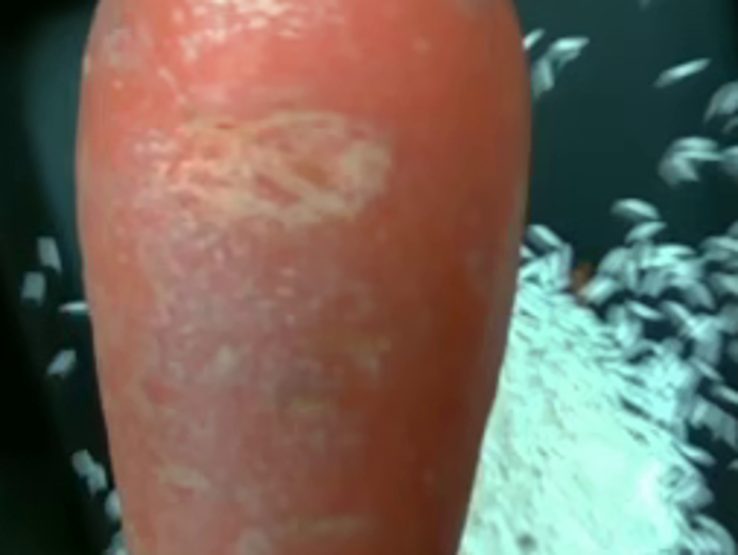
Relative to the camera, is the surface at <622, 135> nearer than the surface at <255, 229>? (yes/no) No
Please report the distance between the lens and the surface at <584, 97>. I'd say 0.200 metres.
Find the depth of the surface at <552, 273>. I'd say 0.206 metres.
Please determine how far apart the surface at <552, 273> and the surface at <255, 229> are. About 0.160 metres, straight-line.
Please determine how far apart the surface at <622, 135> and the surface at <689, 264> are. It's about 0.031 metres.
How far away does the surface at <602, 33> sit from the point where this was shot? Estimated at 0.197 metres.
